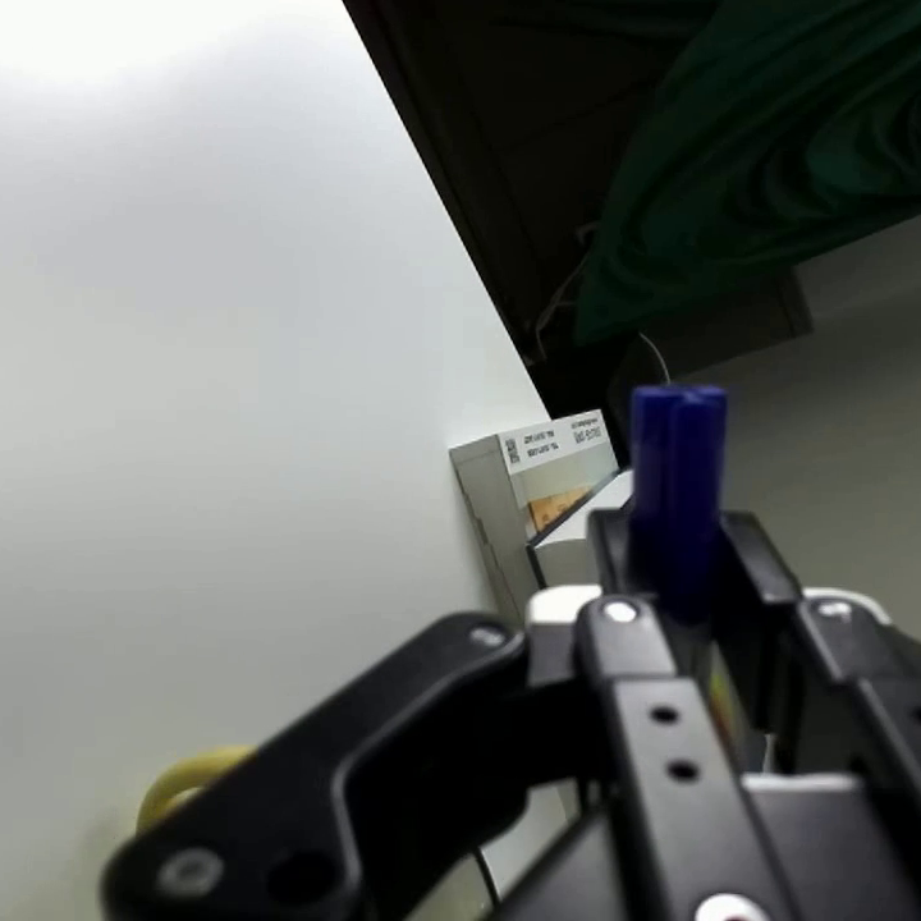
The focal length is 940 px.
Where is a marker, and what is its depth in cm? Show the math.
Pixel: (682, 480)
Edge pixels: (631, 503), (719, 504)
Span in the image = √((719 − 631)² + (504 − 503)²) = 88 px
Actual span ≈ 1.4 cm
Depth = focal length × actual span / span in the image = 940 × 1.4 / 88 = 15.0 cm
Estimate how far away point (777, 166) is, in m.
2.152
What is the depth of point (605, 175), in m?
2.831
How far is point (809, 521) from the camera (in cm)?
248.2
